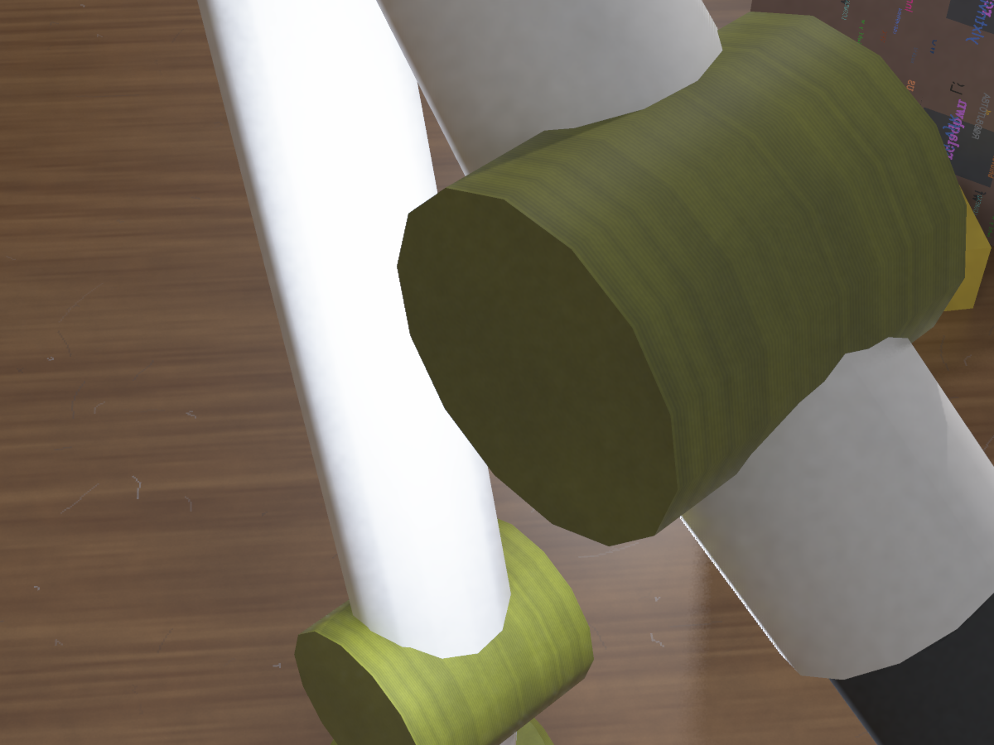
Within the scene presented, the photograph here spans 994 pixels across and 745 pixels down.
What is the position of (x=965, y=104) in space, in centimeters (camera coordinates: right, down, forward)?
(21.1, -12.1, 85.1)

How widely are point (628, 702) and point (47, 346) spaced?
30.6 cm

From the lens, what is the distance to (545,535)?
769 mm

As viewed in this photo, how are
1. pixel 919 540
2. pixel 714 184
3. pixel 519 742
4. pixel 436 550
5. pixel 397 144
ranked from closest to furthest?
pixel 714 184
pixel 919 540
pixel 397 144
pixel 436 550
pixel 519 742

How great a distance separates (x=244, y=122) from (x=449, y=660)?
0.607 ft

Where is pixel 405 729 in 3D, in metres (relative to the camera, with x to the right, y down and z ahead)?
(-0.027, 0.105, 0.557)

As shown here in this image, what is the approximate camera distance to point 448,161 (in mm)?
925

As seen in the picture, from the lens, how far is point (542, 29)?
0.30 metres

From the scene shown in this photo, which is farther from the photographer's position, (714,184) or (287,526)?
(287,526)

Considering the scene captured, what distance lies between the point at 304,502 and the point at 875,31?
13.08 inches

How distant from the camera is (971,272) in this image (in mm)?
848

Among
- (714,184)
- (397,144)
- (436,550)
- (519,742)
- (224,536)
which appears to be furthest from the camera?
(224,536)

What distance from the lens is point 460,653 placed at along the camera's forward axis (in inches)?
22.30

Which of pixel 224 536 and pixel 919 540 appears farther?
pixel 224 536

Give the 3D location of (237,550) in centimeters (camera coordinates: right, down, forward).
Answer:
(-10.4, 7.2, 75.9)

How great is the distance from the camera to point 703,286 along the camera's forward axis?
0.28 meters

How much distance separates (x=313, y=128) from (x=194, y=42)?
1.802 feet

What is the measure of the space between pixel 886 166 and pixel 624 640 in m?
0.46

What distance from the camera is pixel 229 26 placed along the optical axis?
1.467ft

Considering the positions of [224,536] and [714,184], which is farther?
[224,536]

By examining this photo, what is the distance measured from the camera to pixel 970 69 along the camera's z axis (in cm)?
83.8

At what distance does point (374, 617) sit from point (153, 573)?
214mm

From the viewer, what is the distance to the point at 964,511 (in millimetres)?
311
